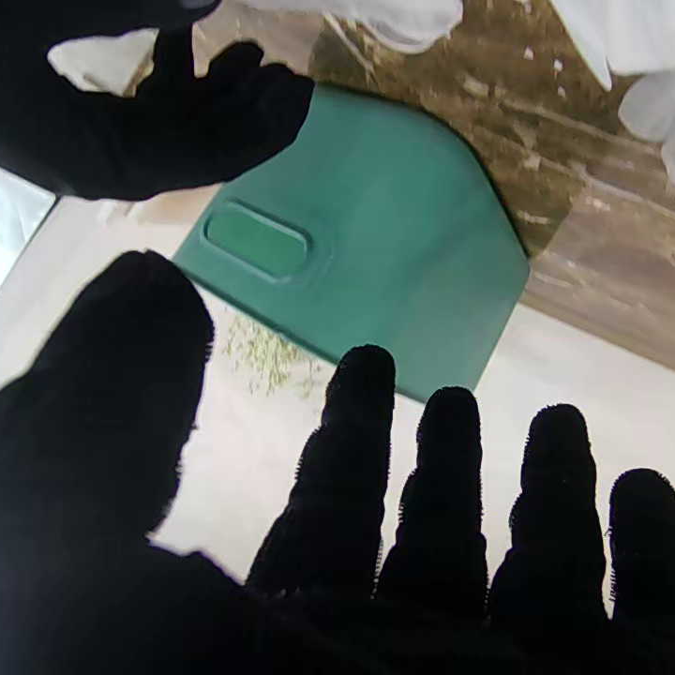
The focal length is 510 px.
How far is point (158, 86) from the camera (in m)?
0.207
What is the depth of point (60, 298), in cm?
92.3
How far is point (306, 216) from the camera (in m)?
0.275
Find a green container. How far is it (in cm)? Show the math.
Pixel: (352, 242)
Edges: (308, 349), (440, 123)
Size in the image = √((440 - 308)² + (349 - 123)²) = 262 px
True size ≈ 14.3 cm
Distance = focal length · true size / size in the image = 510 · 14.3 / 262 = 27.8 cm
